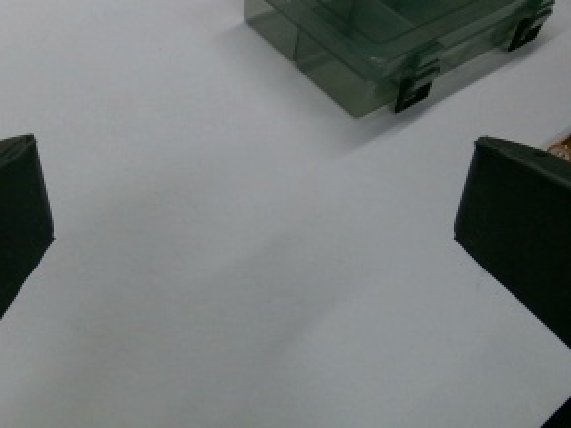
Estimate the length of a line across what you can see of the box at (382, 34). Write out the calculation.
Real span ≈ 19.5 cm
Opposite edges: (262, 34), (536, 34)
Apparent span = 536 − 262 = 274 px
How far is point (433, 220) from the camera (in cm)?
22.7
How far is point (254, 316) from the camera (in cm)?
19.5
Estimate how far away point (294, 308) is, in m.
0.20
